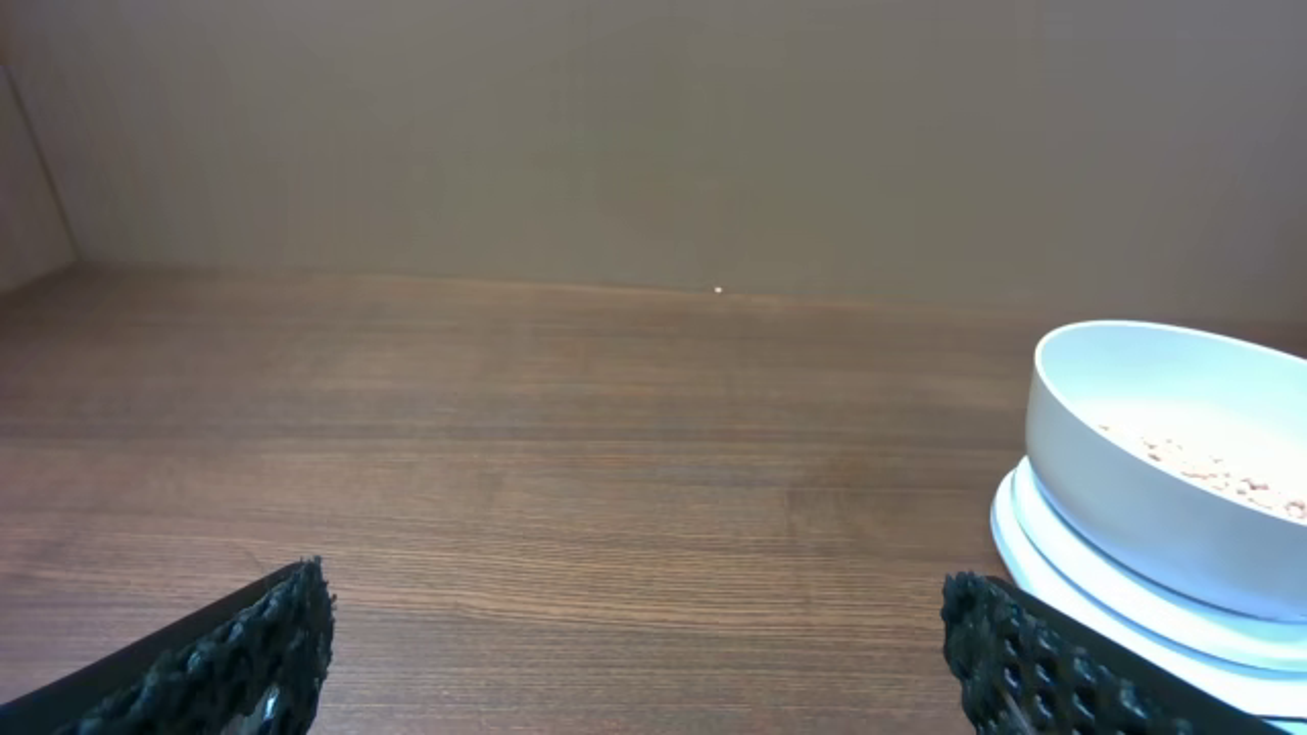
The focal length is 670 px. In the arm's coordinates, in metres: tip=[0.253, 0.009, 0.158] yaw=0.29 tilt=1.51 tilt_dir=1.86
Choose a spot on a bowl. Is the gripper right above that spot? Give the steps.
Bowl: at (1154, 380)
Where the gripper would land: below the image
Offset right in the image ≈ 0.278 m
Offset up in the image ≈ 0.246 m
Image right, in the arm's axes = (cos(yaw), sin(yaw)) = (cos(0.29), sin(0.29)) = (0.958, 0.286)
Image up, in the arm's axes = (-sin(yaw), cos(yaw)) = (-0.286, 0.958)
Move = offset right × image right + offset up × image up = 0.278 × (0.958, 0.286) + 0.246 × (-0.286, 0.958) = (0.196, 0.315) m
Target = tip + move = (0.253, 0.009) + (0.196, 0.315) = (0.449, 0.324) m
Length of the move = √(0.196² + 0.315²) = 0.371 m
Lined up (within 0.02 m)? 0.371 ≥ 0.02, so no
